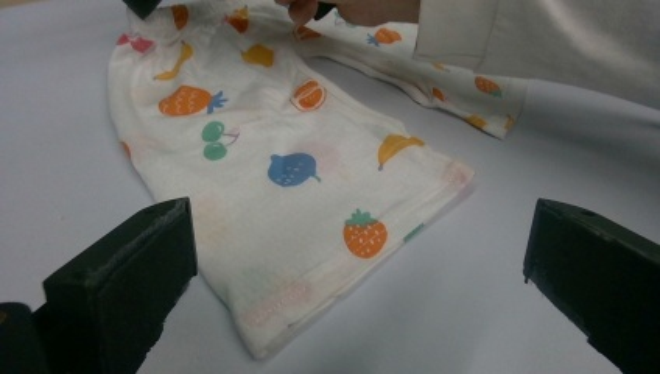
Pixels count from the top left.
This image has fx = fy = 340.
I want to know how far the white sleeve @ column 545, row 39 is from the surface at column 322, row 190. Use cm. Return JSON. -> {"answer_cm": 15.5}
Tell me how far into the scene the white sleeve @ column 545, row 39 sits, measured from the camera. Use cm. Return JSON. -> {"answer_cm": 19.4}
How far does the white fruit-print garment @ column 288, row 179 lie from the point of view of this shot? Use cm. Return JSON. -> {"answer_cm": 19.7}
